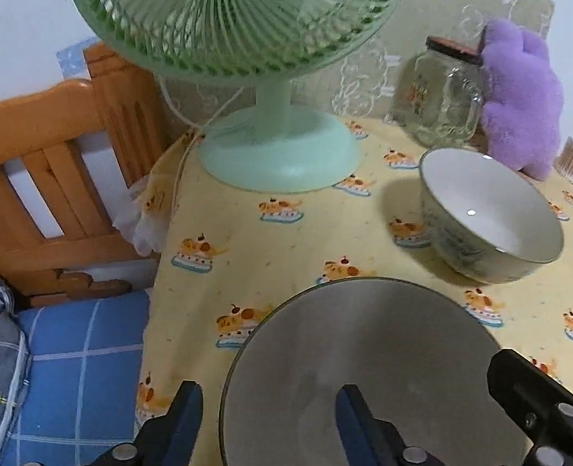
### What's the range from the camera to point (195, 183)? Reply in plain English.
From the viewpoint of this photo, point (195, 183) is 31.1 centimetres away.

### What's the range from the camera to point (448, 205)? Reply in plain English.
From the viewpoint of this photo, point (448, 205) is 24.8 centimetres away.

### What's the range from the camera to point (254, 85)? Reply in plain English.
From the viewpoint of this photo, point (254, 85) is 23.2 centimetres away.

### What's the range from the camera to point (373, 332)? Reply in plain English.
From the viewpoint of this photo, point (373, 332) is 14.1 centimetres away.

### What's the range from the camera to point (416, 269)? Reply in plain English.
From the viewpoint of this photo, point (416, 269) is 24.1 centimetres away.

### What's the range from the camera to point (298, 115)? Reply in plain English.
From the viewpoint of this photo, point (298, 115) is 37.5 centimetres away.

